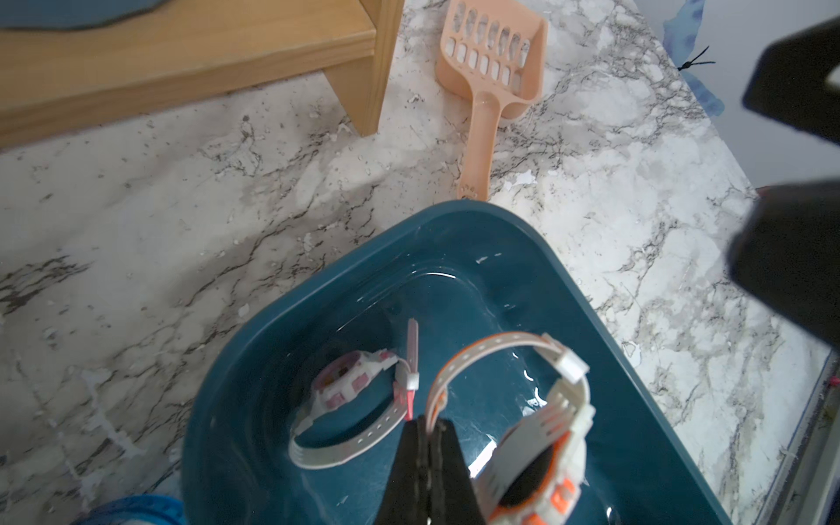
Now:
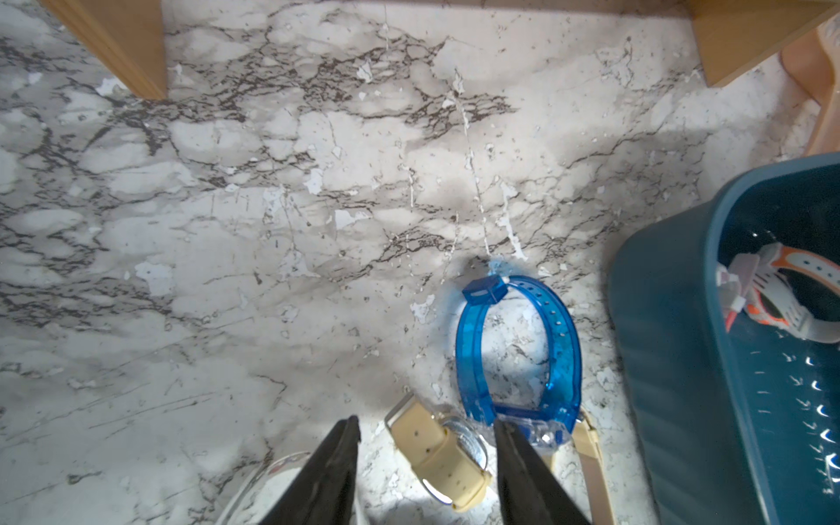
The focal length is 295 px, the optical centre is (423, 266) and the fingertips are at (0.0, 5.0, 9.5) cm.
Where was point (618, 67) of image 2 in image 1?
[238, 156]
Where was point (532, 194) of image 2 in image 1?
[138, 363]
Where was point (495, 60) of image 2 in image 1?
[37, 213]
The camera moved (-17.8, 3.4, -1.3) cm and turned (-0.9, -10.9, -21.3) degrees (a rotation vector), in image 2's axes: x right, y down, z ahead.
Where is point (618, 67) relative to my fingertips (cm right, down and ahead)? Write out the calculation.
In image 1: (238, 156)
Lens distortion: small
With the camera's turn undone = (238, 156) rotated by (0.9, 10.9, 21.3) degrees = (354, 114)
Disparity in x = 354 − 618 = -264 px
Pixels from centre = 354 − 423 = -69 px
Depth = (focal length × move right − pixels from centre × move ahead) / disparity = (295 × (-17.8) − (-69) × (-1.3)) / (-264) = (-5251 − 89.7) / (-264) = -5340.7 / (-264) = 20.2 cm
Right of the camera ≈ 13.3 cm
Down from the camera ≈ -12.8 cm
Offset = (right, down, depth) − fingertips = (13.3, -12.8, 20.2) − (0.0, 5.0, 9.5) = (13.3, -17.8, 10.7) cm
Is that point where the fingertips would close? no
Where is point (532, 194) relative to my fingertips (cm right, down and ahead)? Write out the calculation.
In image 1: (138, 363)
Lens distortion: small
With the camera's turn undone = (138, 363) rotated by (0.9, 10.9, 21.3) degrees = (219, 260)
Disparity in x = 219 − 532 = -313 px
Pixels from centre = 219 − 423 = -204 px
Depth = (focal length × move right − pixels from centre × move ahead) / disparity = (295 × (-17.8) − (-204) × (-1.3)) / (-313) = (-5251 − 265.2) / (-313) = -5516.2 / (-313) = 17.6 cm
Right of the camera ≈ 6.5 cm
Down from the camera ≈ -4.0 cm
Offset = (right, down, depth) − fingertips = (6.5, -4.0, 17.6) − (0.0, 5.0, 9.5) = (6.5, -9.0, 8.1) cm
Is that point where the fingertips would close? no
